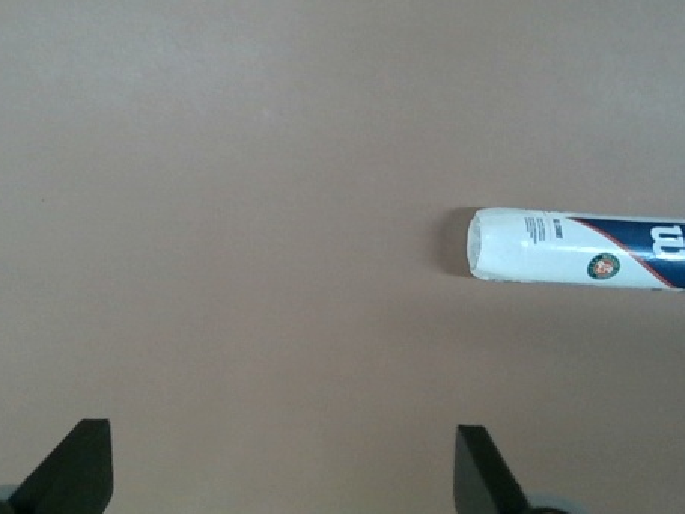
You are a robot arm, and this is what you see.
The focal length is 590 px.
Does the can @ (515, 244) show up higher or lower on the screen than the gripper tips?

Higher

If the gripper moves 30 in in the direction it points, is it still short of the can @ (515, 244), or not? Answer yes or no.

No

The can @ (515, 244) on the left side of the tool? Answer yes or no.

No

